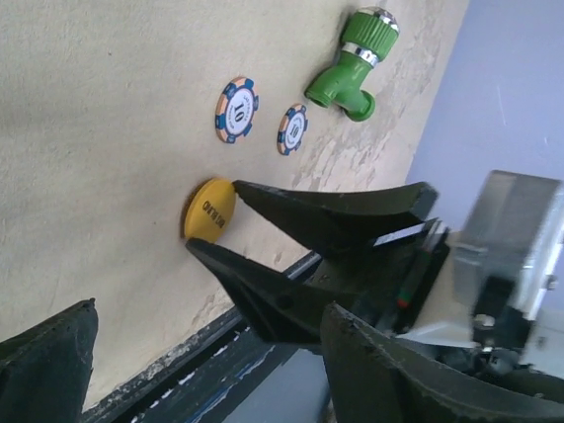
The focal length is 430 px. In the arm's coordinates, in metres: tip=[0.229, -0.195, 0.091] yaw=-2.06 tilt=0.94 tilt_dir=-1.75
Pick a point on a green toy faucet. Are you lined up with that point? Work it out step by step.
Green toy faucet: at (371, 30)
Where the gripper would land if it went straight down: (62, 228)
Offset right in the image ≈ 0.256 m
Offset up in the image ≈ 0.059 m
Image right, in the arm's axes = (cos(yaw), sin(yaw)) = (cos(-2.06), sin(-2.06)) = (-0.470, -0.883)
Image up, in the arm's axes = (-sin(yaw), cos(yaw)) = (0.883, -0.470)
Move = offset right × image right + offset up × image up = 0.256 × (-0.470, -0.883) + 0.059 × (0.883, -0.470) = (-0.068, -0.254) m
Goal = tip + move = (0.229, -0.195) + (-0.068, -0.254) = (0.161, -0.449) m
Length of the move = √((-0.068)² + (-0.254)²) = 0.263 m
Lined up (within 0.02 m)? 0.263 ≥ 0.02, so no
